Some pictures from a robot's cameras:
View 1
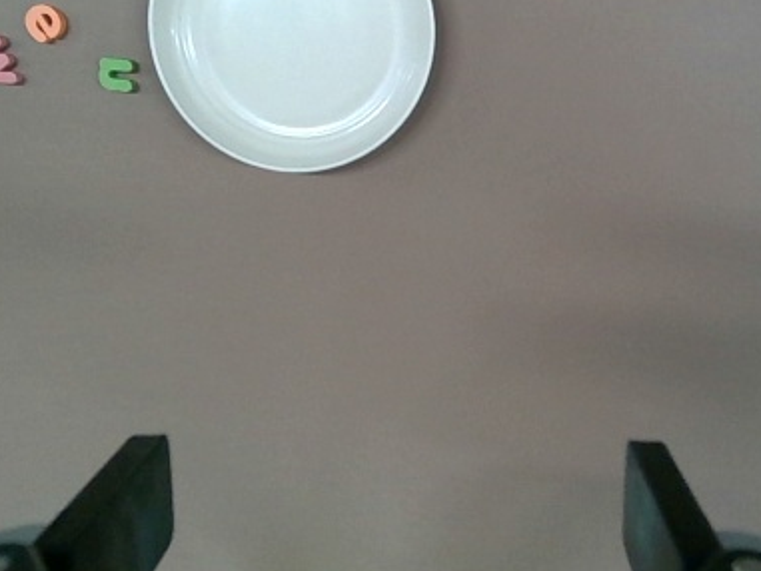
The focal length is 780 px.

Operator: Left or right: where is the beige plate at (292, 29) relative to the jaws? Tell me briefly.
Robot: Hmm, left.
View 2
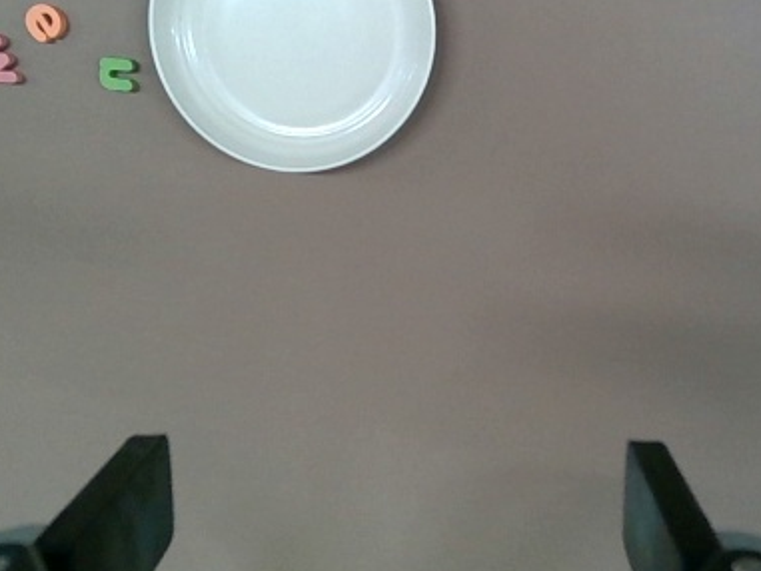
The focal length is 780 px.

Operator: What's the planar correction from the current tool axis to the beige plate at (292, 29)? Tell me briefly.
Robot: Just 103mm to the left and 120mm up.
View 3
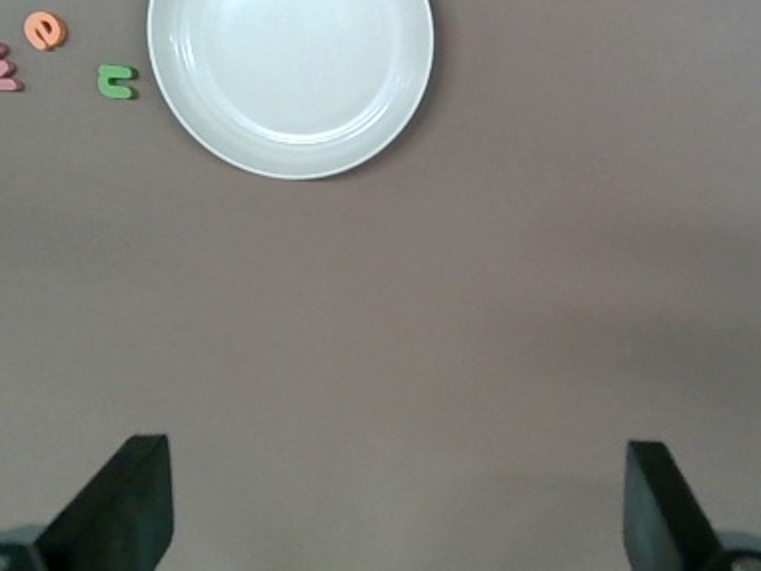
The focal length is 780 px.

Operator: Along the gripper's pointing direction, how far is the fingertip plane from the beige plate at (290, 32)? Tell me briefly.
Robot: 407mm or so.
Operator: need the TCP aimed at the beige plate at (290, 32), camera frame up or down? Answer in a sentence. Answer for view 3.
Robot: Shift up, then it points at the beige plate at (290, 32).
